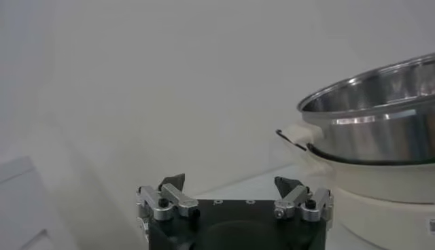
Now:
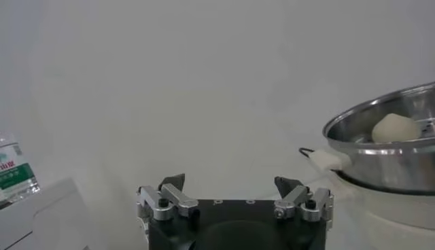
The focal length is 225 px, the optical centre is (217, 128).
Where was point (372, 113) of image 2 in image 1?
[348, 92]
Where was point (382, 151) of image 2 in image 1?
[355, 120]
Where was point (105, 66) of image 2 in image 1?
[70, 37]
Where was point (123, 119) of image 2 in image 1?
[90, 96]
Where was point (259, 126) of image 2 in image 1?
[236, 107]
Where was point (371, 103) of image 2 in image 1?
[348, 81]
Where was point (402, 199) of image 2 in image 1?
[372, 171]
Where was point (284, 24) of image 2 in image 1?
out of view
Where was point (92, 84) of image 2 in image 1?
[55, 56]
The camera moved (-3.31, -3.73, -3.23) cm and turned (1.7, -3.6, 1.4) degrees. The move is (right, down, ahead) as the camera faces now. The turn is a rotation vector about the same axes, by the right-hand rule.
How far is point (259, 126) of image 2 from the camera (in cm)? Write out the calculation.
In image 1: (236, 107)
Lens distortion: small
Corrected for the turn = (236, 107) rotated by (-1.7, 3.6, -1.4) degrees = (250, 113)
Parallax in y = 113 - 126 = -13 px
Pixels from centre = 113 - 128 = -15 px
Depth = (focal length · move down - pixels from centre · move ahead) / parallax = (225 · (-3.73) - (-15) · (-3.23)) / (-13) = (-839.25 - 48.45) / (-13) = -887.7 / (-13) = 68.3 cm
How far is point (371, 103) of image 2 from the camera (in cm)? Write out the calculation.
In image 1: (348, 81)
Lens distortion: small
Corrected for the turn = (348, 81) rotated by (-1.7, 3.6, -1.4) degrees = (366, 83)
Parallax in y = 83 - 103 = -20 px
Pixels from centre = 83 - 128 = -45 px
Depth = (focal length · move down - pixels from centre · move ahead) / parallax = (225 · (-3.73) - (-45) · (-3.23)) / (-20) = (-839.25 - 145.35) / (-20) = -984.6 / (-20) = 49.2 cm
